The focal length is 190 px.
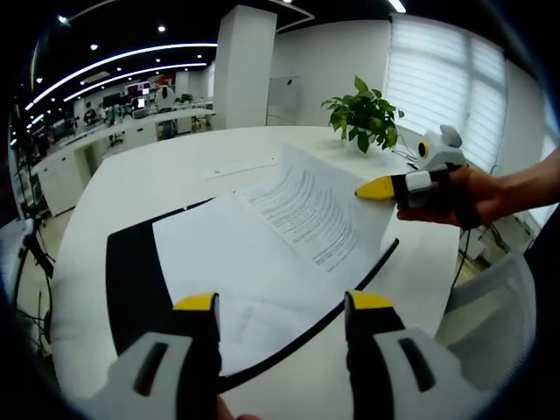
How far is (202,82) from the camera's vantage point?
598.6 centimetres

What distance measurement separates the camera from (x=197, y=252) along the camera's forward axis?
9.98 inches

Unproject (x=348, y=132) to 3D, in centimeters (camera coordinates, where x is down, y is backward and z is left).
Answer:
(-36.0, -76.6, -30.8)

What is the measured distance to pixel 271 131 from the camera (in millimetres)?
1010

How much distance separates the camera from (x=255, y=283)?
22.3cm

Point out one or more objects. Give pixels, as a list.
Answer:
- blinds (437, 78)

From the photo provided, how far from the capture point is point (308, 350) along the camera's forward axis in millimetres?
158

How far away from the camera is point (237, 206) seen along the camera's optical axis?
0.351 metres

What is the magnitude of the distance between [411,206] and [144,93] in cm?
537.8

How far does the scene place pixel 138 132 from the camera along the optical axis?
149.0 cm

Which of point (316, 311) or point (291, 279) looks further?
point (291, 279)

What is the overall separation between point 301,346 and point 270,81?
3.943 m

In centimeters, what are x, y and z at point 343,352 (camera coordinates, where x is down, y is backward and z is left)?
(16.1, -15.5, -6.9)

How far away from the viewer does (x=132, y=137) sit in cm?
146.7

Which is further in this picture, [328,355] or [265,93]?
[265,93]

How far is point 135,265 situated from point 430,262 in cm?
52.9

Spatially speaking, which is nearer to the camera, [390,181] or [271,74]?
[390,181]

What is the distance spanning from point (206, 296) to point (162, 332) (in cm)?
4.4
